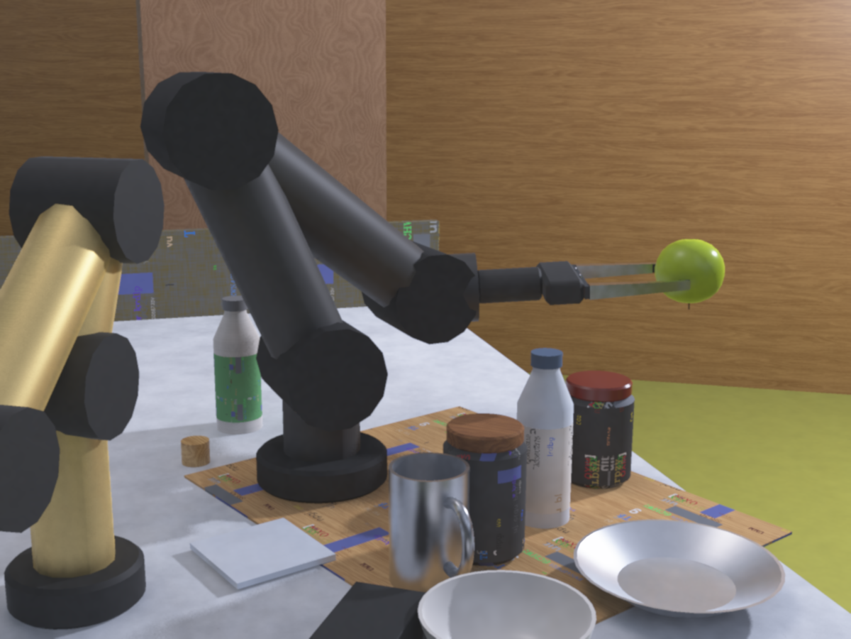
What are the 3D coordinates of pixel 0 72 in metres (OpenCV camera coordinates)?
(-1.607, -0.931, 4.084)

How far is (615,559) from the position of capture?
0.960 metres

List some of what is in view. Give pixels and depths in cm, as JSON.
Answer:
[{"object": "cylinder", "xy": [195, 451], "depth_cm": 119.8}, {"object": "plate", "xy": [679, 567], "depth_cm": 95.4}]

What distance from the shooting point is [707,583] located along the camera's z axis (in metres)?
0.924

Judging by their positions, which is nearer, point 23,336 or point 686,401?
point 23,336

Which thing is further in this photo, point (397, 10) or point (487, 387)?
point (397, 10)

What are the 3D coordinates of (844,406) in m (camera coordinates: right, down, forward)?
(1.360, 0.282, 3.505)

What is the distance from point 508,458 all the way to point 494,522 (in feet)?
0.193

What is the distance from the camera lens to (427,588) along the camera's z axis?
0.907m

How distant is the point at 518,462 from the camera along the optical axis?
949 millimetres

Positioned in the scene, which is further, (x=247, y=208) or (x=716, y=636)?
(x=247, y=208)

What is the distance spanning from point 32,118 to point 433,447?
131.32 inches

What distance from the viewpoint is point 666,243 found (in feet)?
11.992

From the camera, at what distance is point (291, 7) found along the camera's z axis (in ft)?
7.169

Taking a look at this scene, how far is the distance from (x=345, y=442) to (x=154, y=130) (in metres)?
0.367

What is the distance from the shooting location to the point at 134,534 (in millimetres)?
1033

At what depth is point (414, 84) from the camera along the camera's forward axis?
3731 millimetres

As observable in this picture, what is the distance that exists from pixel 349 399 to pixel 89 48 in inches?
129.66
